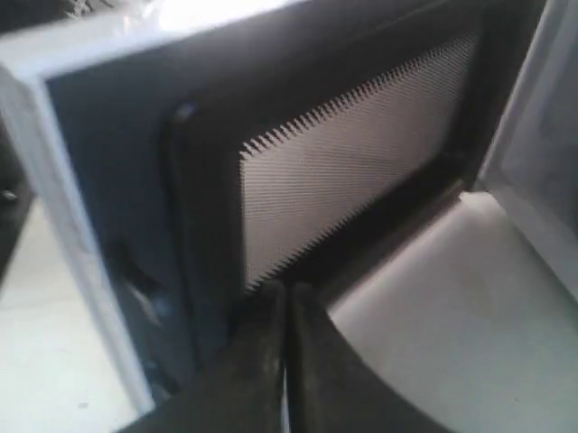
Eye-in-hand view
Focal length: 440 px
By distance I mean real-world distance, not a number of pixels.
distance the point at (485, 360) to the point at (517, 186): 16.3 cm
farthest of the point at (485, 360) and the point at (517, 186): the point at (517, 186)
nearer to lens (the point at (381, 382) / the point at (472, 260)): the point at (381, 382)
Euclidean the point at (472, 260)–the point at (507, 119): 12.4 cm
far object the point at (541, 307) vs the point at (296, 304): the point at (541, 307)
